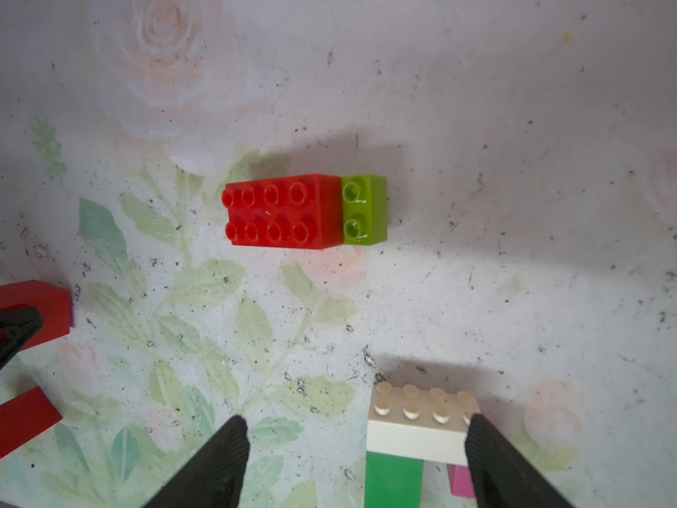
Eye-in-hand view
The lime brick at (364,209) has a depth from the camera of 13.6 centimetres.
The camera's distance to the pink brick at (460,481) comes out to 14.4 centimetres.
Between the spot at (144,266) and the long red brick at (282,211), the one that comes first in depth is the long red brick at (282,211).
Of the two, the spot at (145,462) and the white brick at (419,422), the one nearest the camera is the white brick at (419,422).
